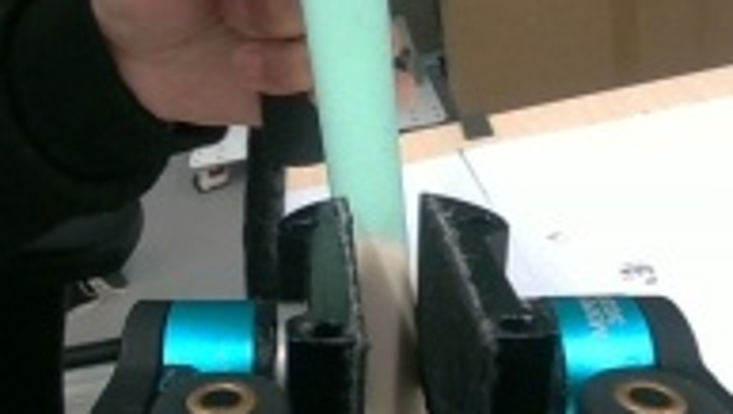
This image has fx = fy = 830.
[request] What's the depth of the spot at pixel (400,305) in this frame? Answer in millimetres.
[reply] Around 105 millimetres.
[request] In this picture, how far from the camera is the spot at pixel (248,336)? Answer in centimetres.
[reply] Estimated at 8.5 centimetres.
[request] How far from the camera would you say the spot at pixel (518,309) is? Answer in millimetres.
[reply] The camera is 79 millimetres from the spot at pixel (518,309).
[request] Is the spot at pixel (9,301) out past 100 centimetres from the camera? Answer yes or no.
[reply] No.
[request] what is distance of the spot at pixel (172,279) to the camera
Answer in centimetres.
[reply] 168.5 centimetres from the camera.
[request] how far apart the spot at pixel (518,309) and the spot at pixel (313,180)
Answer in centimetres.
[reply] About 47.3 centimetres apart.
